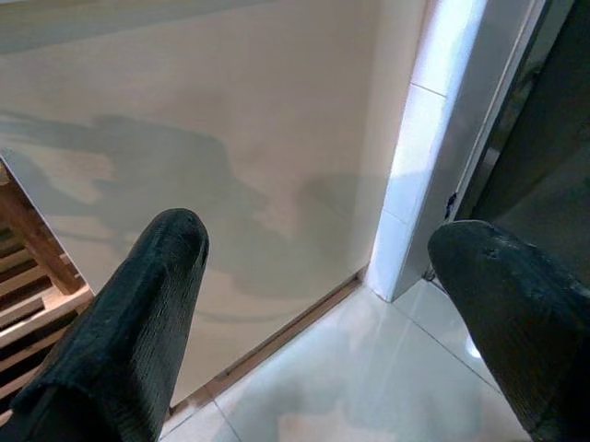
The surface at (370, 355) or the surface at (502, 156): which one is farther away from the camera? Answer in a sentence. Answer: That would be the surface at (370, 355).
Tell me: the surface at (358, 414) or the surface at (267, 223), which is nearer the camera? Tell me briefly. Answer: The surface at (267, 223), it seems.
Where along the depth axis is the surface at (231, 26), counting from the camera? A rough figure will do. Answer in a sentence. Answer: It's roughly 14 inches from the lens.
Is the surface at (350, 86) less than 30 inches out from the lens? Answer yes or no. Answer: yes
